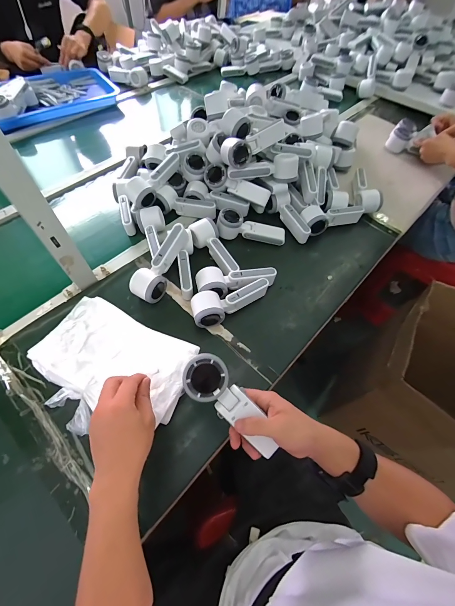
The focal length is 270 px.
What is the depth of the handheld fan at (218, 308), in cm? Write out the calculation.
Edge pixels: (190, 304), (268, 287)
Real size ~ 16.0 cm
Size in the image = sqrt((268 - 190)**2 + (304 - 287)**2) = 80 px
Distance from the camera = focal length * real size / size in the image = 270 * 16.0 / 80 = 54.0 cm
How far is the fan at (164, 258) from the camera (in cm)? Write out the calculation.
Edge pixels: (190, 233), (138, 297)
Real size ~ 17.1 cm
Size in the image = sqrt((190 - 138)**2 + (297 - 233)**2) = 82 px
Distance from the camera = focal length * real size / size in the image = 270 * 17.1 / 82 = 56.3 cm
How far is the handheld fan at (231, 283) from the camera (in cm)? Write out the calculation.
Edge pixels: (195, 280), (274, 281)
Real size ~ 16.5 cm
Size in the image = sqrt((274 - 195)**2 + (281 - 280)**2) = 79 px
Distance from the camera = focal length * real size / size in the image = 270 * 16.5 / 79 = 56.4 cm
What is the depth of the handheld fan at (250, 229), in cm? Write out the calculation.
Edge pixels: (216, 221), (285, 238)
Real size ~ 17.3 cm
Size in the image = sqrt((285 - 216)**2 + (238 - 221)**2) = 71 px
Distance from the camera = focal length * real size / size in the image = 270 * 17.3 / 71 = 65.8 cm
